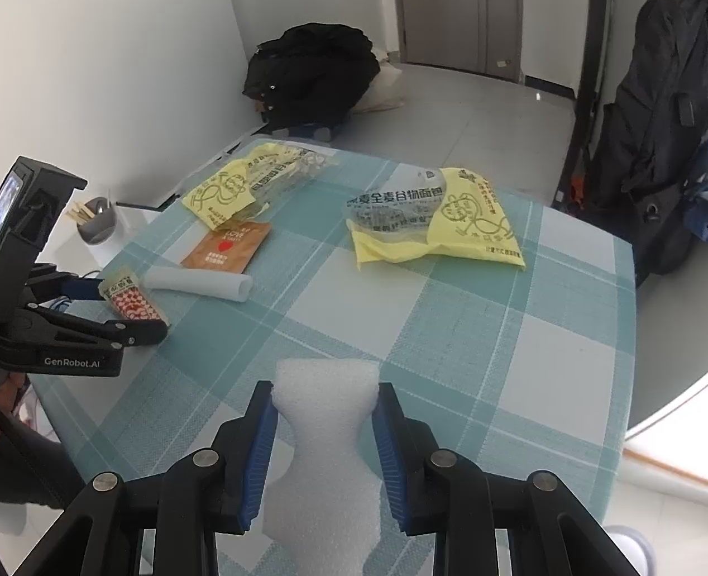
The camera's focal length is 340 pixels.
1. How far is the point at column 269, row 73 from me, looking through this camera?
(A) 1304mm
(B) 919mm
(B)
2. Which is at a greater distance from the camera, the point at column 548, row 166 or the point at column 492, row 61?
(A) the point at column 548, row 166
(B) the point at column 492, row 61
(B)
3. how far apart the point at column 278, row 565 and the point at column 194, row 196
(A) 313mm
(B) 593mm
(A)
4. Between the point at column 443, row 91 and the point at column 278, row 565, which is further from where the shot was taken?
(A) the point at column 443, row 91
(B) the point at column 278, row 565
(A)
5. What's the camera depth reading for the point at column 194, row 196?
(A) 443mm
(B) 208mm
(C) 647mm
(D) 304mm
(D)
